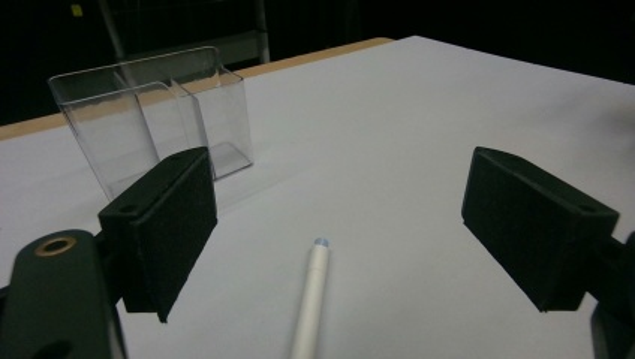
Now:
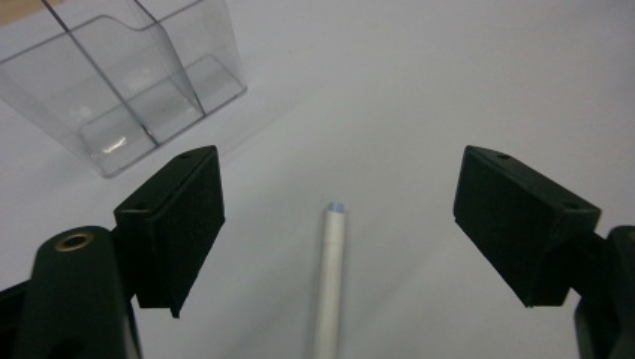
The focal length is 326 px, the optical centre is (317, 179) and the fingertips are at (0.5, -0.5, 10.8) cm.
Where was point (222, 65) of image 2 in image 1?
[236, 148]
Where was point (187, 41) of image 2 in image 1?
[212, 122]
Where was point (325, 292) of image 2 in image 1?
[306, 311]
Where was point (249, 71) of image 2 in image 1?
[257, 152]
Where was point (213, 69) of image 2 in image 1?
[228, 151]
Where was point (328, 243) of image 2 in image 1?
[312, 269]
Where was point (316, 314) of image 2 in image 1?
[295, 334]
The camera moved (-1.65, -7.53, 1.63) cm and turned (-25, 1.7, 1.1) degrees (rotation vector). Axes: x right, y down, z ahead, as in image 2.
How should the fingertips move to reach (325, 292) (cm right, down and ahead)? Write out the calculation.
Same point in image 1: (306, 311)
Lens distortion: small
Corrected for the turn = (306, 311) rotated by (25, -1.7, -1.1) degrees = (298, 162)
Parallax in y = 162 - 292 = -130 px
Pixels from centre = 162 - 179 = -17 px
Depth = (focal length · move down - pixels from centre · move ahead) / parallax = (326 · (-7.53) - (-17) · 1.63) / (-130) = (-2454.78 - (-27.71)) / (-130) = -2427.07 / (-130) = 18.7 cm
Right of the camera = (x - centre x) · depth / focal length = (325 - 317) · 18.7 / 326 = 0.5 cm
Down from the camera = (y - centre y) · depth / focal length = (292 - 179) · 18.7 / 326 = 6.5 cm
From the fingertips = (right, down, depth) - fingertips = (0.5, 6.5, 18.7) - (0.5, -0.5, 10.8) = (0.0, 7.0, 7.9) cm
Between the fingers? no
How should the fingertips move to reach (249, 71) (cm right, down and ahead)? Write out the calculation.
Same point in image 1: (257, 152)
Lens distortion: small
Corrected for the turn = (257, 152) rotated by (25, -1.7, -1.1) degrees = (235, -6)
Parallax in y = -6 - 71 = -77 px
Pixels from centre = -6 - 179 = -185 px
Depth = (focal length · move down - pixels from centre · move ahead) / parallax = (326 · (-7.53) - (-185) · 1.63) / (-77) = (-2454.78 - (-301.55)) / (-77) = -2153.23 / (-77) = 28.0 cm
Right of the camera ≈ -5.9 cm
Down from the camera ≈ -9.4 cm
From the fingertips = (right, down, depth) - fingertips = (-5.9, -9.4, 28.0) - (0.5, -0.5, 10.8) = (-6.4, -8.9, 17.2) cm
Between the fingers? no
